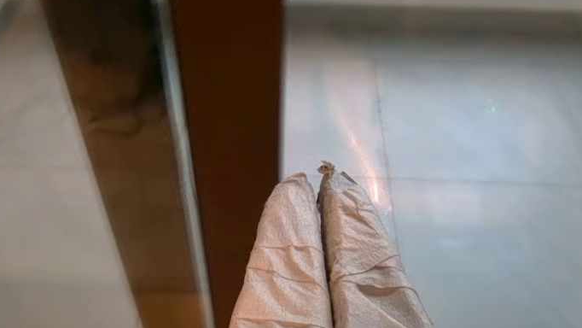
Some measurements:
Where along the depth axis is the spot at pixel x=227, y=79, counting from the camera? Reply in plain English.
Answer: It's about 16.0 inches away.
What's the range from the camera to the surface at x=264, y=57? Reply in plain English.
Answer: Close to 15.5 inches.
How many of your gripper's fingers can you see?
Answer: I can see two gripper fingers.
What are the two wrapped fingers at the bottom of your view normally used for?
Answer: They are normally used for gripping and holding objects.
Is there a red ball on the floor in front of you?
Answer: No, there is no red ball in view.
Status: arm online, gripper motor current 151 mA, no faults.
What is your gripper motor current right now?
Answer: 151 mA.
